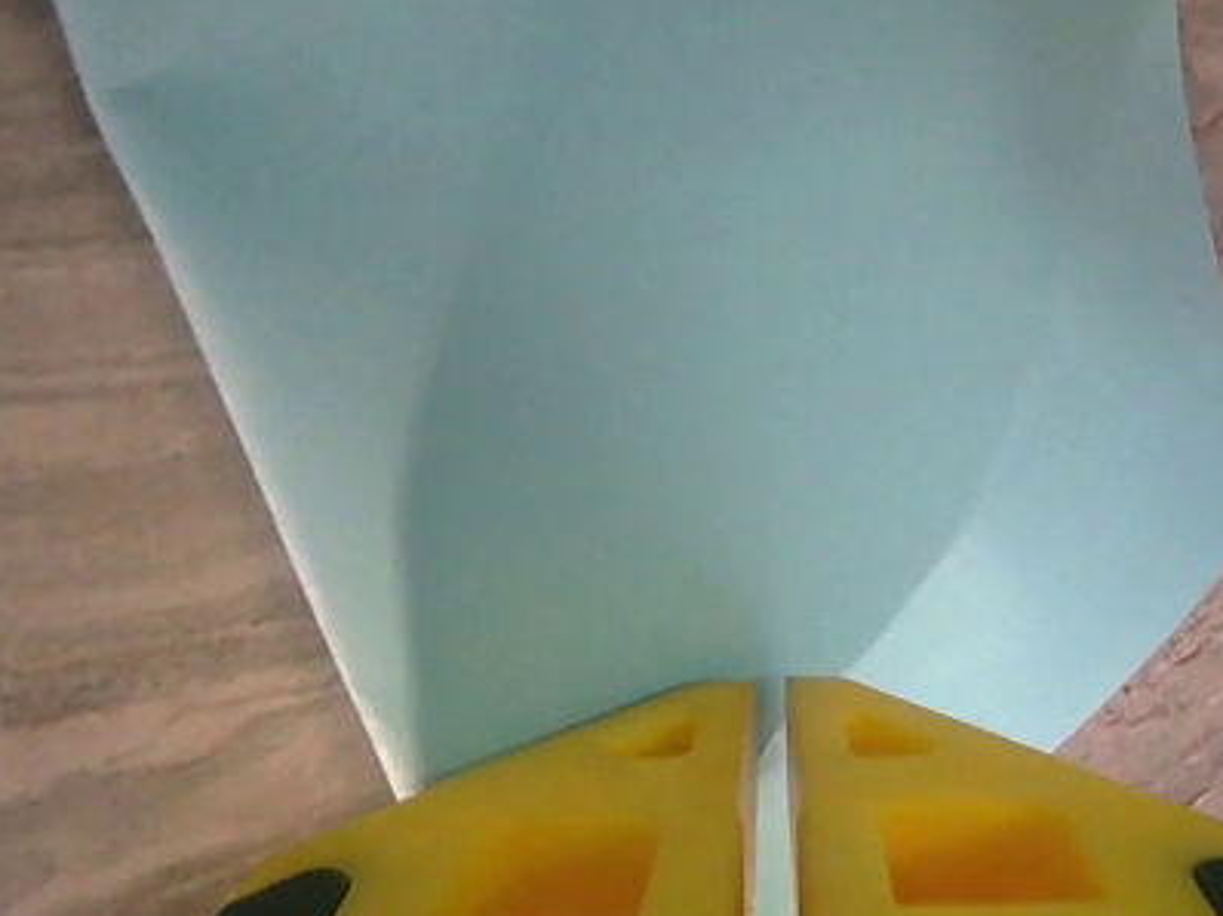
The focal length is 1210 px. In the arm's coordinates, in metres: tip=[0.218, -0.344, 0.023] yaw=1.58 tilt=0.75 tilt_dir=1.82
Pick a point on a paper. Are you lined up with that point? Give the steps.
Paper: at (646, 121)
Spot straight below the gripper: (692, 694)
Gap right in the image ~ -0.004 m
Gap up in the image ~ 0.047 m
Image right, in the arm's axes = (cos(yaw), sin(yaw)) = (cos(1.58), sin(1.58)) = (-0.009, 1.000)
Image up, in the arm's axes = (-sin(yaw), cos(yaw)) = (-1.000, -0.009)
Move = gap right * image right + gap up * image up = -0.004 * (-0.009, 1.000) + 0.047 * (-1.000, -0.009) = (-0.047, -0.004) m
New position = tip + move = (0.218, -0.344) + (-0.047, -0.004) = (0.171, -0.348) m
Length of the move = sqrt((-0.047)**2 + (-0.004)**2) = 0.047 m
Lined up (within 0.02 m)? 0.047 >= 0.02, so no
